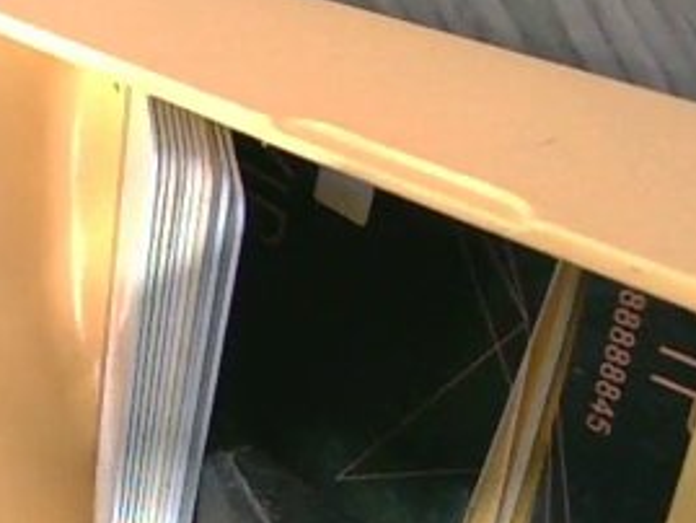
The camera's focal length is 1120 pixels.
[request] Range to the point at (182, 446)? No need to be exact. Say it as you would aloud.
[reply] fourteen centimetres
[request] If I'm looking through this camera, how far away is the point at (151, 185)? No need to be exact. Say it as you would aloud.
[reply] thirteen centimetres
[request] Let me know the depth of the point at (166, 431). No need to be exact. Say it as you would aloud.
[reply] fourteen centimetres
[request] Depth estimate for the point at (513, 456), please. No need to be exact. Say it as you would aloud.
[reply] fourteen centimetres
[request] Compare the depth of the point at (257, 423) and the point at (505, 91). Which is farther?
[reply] the point at (257, 423)
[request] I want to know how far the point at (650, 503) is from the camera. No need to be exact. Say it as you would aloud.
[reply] thirteen centimetres
